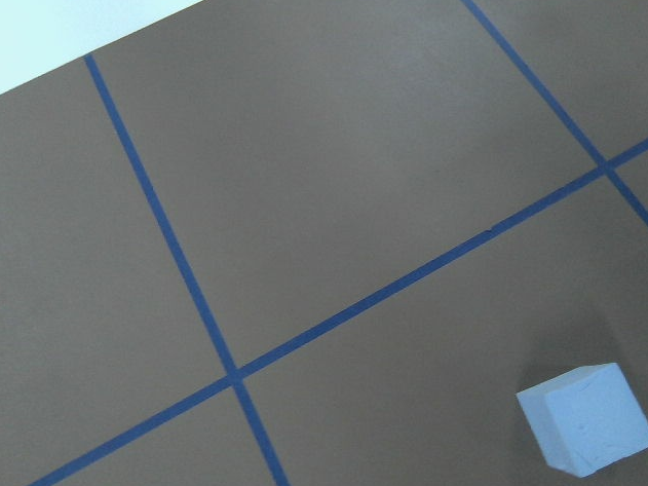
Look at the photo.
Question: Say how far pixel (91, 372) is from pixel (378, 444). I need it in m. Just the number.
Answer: 0.258

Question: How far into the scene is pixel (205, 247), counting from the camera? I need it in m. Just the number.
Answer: 0.453

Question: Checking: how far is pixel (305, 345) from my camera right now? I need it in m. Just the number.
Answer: 0.422

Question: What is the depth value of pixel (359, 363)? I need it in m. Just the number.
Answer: 0.416

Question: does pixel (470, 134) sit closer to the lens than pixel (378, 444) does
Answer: Nope.

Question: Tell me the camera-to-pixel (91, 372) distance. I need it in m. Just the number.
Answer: 0.422

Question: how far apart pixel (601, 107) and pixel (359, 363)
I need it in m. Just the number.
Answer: 0.352

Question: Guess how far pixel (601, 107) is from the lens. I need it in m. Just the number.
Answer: 0.479

